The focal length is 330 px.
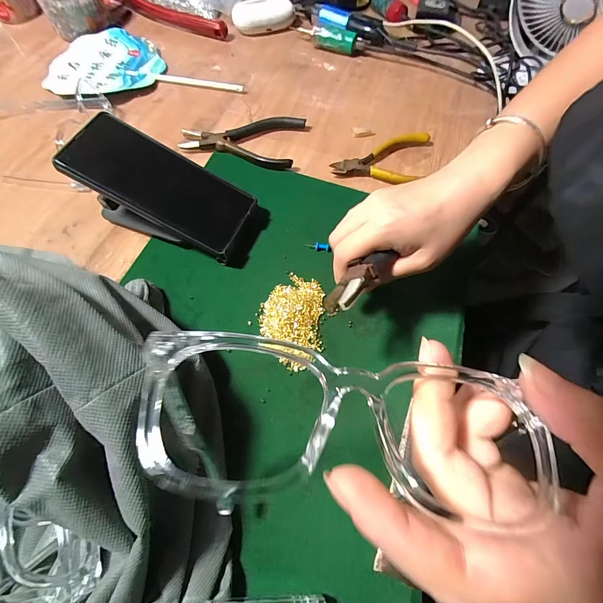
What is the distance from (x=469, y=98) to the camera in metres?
0.44

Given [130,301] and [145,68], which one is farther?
[145,68]

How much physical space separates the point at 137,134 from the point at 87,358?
0.24 metres

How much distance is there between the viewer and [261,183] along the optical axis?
365mm

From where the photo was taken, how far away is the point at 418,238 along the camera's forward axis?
0.22 meters

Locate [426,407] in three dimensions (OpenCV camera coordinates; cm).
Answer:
(4.7, 4.0, 12.2)

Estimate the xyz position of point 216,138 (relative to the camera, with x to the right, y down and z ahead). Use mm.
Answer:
(-99, -190, 380)

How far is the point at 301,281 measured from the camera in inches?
12.12

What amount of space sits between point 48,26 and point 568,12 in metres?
0.72

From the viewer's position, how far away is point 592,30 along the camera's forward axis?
9.88 inches

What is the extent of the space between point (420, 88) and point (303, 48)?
0.618 feet

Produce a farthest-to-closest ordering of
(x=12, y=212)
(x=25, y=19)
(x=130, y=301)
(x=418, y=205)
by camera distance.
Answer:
(x=25, y=19) → (x=12, y=212) → (x=130, y=301) → (x=418, y=205)

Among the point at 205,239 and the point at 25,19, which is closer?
the point at 205,239

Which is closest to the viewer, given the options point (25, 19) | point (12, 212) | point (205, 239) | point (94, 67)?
point (205, 239)

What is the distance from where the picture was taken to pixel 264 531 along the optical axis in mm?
227

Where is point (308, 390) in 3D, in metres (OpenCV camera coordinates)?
(0.006, 0.073, 0.270)

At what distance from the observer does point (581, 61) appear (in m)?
0.24

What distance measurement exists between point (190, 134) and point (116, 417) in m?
0.34

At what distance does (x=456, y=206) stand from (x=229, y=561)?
0.28 m

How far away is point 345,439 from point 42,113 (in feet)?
1.74

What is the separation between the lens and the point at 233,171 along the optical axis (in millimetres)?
377

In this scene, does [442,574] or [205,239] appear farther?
[205,239]

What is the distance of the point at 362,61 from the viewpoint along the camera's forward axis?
473 millimetres
